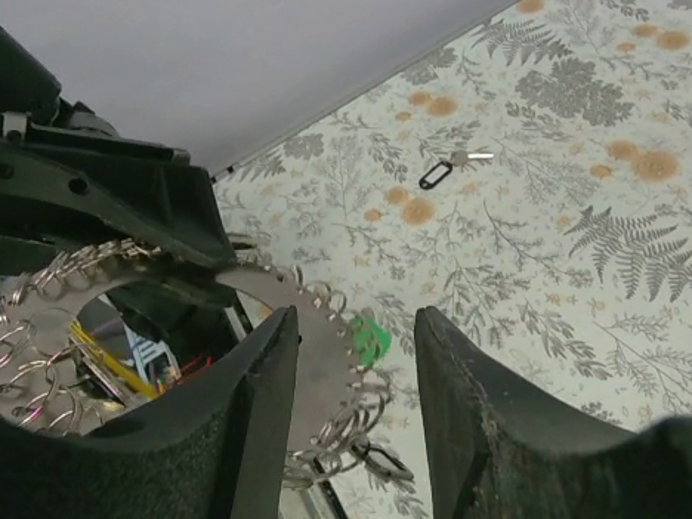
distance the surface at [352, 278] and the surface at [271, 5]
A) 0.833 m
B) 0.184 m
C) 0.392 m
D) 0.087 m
C)
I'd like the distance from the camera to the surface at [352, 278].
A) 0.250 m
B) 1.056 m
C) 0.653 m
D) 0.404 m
C)
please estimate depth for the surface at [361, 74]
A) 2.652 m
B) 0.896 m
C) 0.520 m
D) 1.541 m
B)
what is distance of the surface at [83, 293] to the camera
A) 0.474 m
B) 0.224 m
B)
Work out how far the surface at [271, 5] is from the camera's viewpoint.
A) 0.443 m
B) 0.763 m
B)
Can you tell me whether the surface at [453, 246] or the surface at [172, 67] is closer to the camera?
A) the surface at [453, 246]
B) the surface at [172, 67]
A)
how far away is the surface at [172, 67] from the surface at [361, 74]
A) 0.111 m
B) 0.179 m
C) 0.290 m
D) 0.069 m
C)
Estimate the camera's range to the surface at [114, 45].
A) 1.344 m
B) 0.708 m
B)
